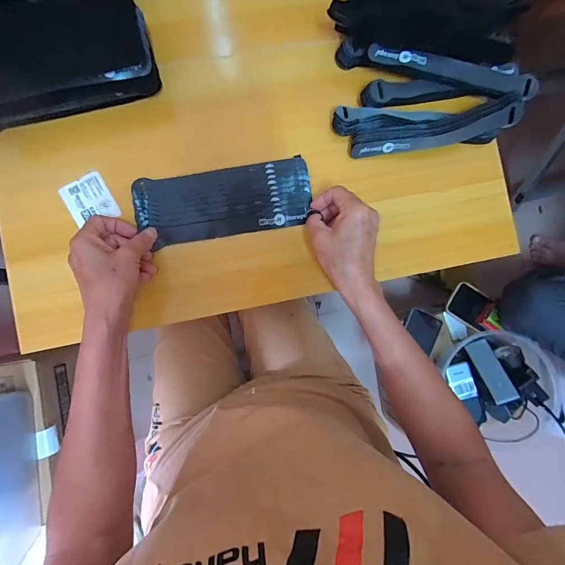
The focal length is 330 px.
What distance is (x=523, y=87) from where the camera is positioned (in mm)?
384

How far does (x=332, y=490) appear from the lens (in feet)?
0.79

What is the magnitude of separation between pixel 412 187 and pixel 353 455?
308 mm

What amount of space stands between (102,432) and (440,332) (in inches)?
26.67

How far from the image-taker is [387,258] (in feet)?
1.30

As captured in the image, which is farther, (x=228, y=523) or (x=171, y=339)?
(x=171, y=339)

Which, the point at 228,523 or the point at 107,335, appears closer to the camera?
the point at 228,523

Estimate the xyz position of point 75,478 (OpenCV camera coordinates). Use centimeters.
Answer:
(-17.3, 16.4, 27.8)

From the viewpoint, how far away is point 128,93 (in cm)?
36.9

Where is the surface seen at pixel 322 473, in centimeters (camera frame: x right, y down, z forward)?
(3.1, 14.8, 25.7)

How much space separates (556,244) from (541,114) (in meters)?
0.48

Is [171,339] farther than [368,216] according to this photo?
Yes

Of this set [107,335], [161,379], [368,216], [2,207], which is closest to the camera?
[107,335]

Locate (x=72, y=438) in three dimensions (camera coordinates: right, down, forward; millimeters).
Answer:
(-183, 135, 289)

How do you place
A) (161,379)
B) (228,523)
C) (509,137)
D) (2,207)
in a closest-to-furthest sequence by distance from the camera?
1. (228,523)
2. (2,207)
3. (161,379)
4. (509,137)

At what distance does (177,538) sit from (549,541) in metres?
0.24

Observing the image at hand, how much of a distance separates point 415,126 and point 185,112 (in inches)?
11.01

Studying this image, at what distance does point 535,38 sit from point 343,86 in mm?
1116

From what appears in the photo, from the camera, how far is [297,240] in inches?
15.41

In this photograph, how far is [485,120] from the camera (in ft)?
1.25

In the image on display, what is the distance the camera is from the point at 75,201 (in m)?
0.38

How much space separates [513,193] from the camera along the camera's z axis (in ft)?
2.91

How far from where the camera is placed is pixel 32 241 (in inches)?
15.21
